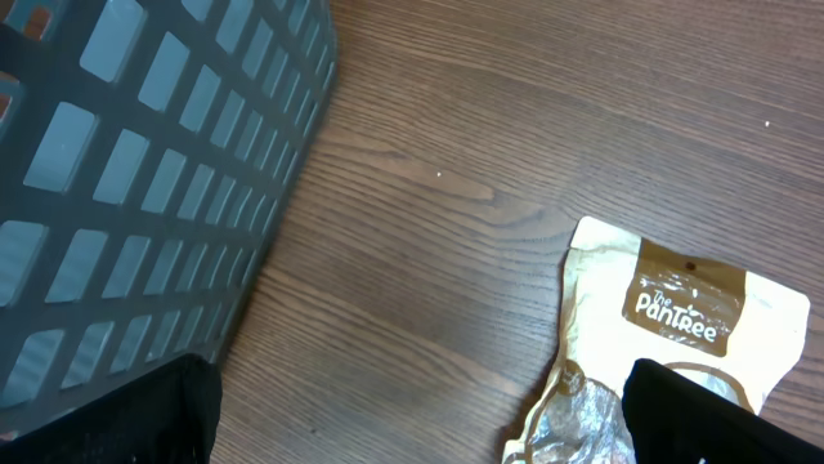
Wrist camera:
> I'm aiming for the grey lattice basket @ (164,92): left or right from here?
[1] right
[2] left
[2] left
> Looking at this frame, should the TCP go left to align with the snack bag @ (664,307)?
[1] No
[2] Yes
[1] No
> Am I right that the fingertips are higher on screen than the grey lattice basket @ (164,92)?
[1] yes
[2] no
[2] no
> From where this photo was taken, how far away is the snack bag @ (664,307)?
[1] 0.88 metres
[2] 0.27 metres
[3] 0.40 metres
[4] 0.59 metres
[2] 0.27 metres
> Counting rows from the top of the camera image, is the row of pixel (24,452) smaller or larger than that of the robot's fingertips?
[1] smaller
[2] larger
[2] larger
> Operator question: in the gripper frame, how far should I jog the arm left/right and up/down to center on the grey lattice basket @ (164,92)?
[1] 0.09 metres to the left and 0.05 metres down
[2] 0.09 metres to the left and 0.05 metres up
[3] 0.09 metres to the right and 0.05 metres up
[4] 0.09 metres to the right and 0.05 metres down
[2] 0.09 metres to the left and 0.05 metres up
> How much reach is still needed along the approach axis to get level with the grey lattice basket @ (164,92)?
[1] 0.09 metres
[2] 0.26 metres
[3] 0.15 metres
[1] 0.09 metres
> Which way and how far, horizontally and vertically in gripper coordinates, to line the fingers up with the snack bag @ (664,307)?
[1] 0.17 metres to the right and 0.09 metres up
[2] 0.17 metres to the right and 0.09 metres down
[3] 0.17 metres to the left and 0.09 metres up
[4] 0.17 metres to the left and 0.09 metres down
[2] 0.17 metres to the right and 0.09 metres down
